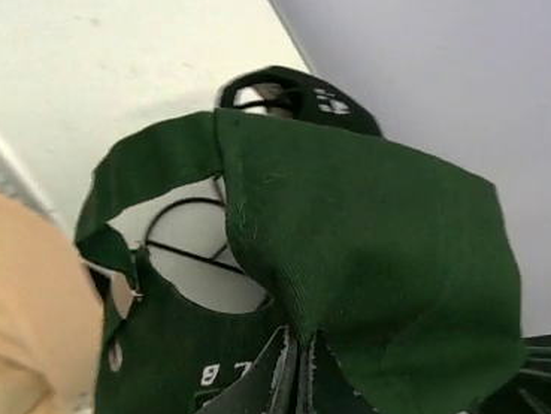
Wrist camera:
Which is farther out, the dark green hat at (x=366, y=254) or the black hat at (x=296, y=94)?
black hat
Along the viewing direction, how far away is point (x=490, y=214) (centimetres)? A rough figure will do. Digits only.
20
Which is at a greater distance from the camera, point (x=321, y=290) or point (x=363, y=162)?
point (x=363, y=162)
